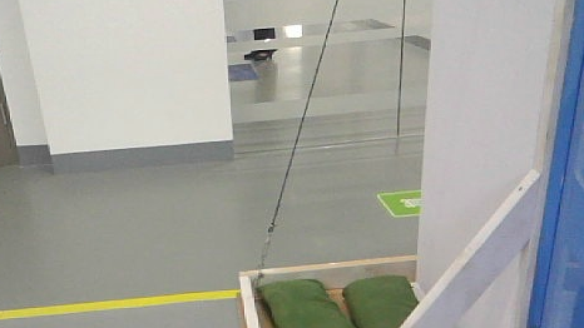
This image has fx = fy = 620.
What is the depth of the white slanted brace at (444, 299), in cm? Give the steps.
True size ≈ 8.5 cm
Endpoints: (431, 288), (463, 314)
Size in pixels = sqrt((463 - 431)^2 + (314 - 288)^2) = 41 px
Distance from the camera = focal length * true size / size in pixels = 620 * 8.5 / 41 = 128.5 cm
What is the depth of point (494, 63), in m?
1.29
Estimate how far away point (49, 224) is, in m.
2.75
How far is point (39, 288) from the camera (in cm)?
219.9
